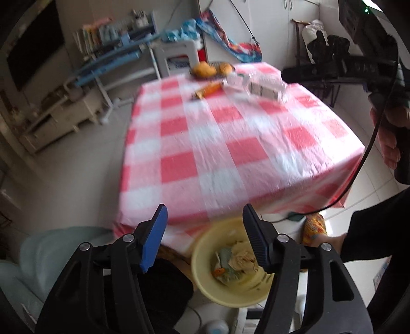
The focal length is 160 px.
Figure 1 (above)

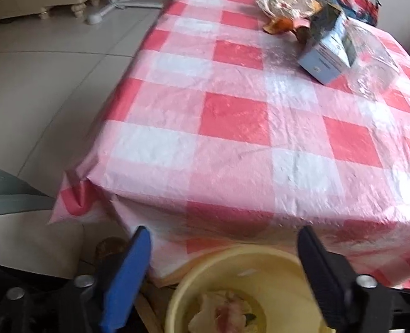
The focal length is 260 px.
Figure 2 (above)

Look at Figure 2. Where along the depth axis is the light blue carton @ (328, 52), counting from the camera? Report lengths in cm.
The camera is 22.4 centimetres from the light blue carton @ (328, 52).
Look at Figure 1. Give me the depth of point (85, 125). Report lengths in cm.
130.8 centimetres from the camera.
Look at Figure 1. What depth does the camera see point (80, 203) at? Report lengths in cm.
74.7 centimetres.
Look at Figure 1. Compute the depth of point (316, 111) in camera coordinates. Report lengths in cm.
Roughly 29.3 centimetres from the viewpoint.
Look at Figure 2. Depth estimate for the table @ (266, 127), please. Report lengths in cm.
It's roughly 20.4 centimetres from the lens.
